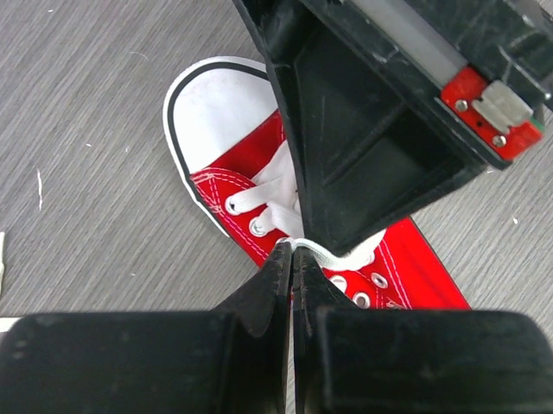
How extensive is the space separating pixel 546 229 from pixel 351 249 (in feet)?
0.514

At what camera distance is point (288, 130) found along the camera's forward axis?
119 mm

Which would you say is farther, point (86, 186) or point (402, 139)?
point (86, 186)

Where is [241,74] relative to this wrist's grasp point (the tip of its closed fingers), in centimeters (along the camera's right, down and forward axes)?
(-2.3, -8.5, 3.8)

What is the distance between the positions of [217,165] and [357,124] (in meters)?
0.096

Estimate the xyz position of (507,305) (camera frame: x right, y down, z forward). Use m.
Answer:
(0.139, 0.059, 0.215)

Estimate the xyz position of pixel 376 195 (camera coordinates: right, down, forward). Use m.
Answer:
(0.031, -0.004, 0.114)

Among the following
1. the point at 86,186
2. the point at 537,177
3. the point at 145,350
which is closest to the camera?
the point at 145,350

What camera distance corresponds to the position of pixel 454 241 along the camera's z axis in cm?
21.8

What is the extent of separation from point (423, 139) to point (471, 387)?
0.076 metres

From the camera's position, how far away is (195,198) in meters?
0.199

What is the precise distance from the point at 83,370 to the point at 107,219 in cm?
22.4

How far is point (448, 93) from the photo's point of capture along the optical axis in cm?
7.1

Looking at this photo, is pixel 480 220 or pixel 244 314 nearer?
pixel 244 314

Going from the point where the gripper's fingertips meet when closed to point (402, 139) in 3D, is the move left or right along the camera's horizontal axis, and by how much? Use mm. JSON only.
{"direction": "right", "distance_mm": 29}

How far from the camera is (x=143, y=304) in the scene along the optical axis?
23.5cm

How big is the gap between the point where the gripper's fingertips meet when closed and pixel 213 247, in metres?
0.093

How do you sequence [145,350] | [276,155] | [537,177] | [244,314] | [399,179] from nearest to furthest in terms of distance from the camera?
[145,350] < [244,314] < [399,179] < [276,155] < [537,177]

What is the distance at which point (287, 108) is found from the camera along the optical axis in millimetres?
114

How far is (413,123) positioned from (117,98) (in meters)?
0.201

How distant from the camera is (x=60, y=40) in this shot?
24.1 centimetres

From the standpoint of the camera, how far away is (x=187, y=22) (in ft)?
0.766

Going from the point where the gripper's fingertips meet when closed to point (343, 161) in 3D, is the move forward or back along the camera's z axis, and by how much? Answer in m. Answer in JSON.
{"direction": "back", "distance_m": 0.035}

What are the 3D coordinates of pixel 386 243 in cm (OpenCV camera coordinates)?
(5.1, 1.7, 16.9)

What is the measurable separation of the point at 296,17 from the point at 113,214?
0.184 meters

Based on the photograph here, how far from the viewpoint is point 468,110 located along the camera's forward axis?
0.070m
